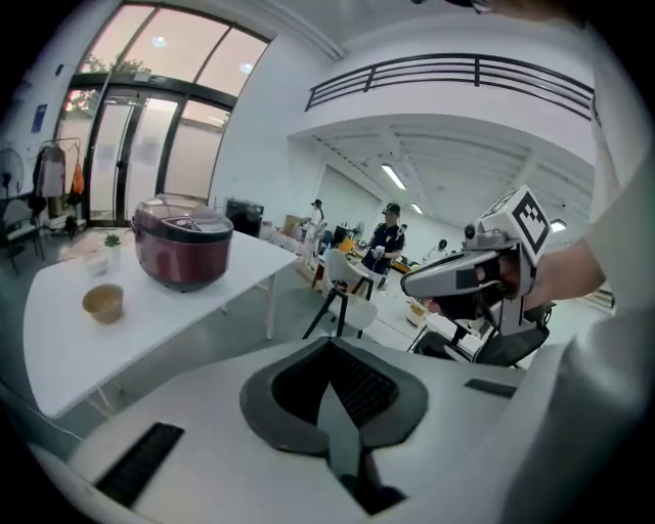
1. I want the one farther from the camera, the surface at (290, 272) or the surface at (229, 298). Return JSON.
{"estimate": "surface at (290, 272)"}
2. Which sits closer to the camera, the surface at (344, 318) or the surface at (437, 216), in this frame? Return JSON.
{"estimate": "surface at (344, 318)"}
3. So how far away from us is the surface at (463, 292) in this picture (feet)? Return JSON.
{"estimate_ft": 0.4}
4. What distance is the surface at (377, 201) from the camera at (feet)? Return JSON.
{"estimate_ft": 18.5}
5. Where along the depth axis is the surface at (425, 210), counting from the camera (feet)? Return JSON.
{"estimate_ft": 15.7}
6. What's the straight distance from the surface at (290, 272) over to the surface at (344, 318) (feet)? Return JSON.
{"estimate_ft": 5.2}
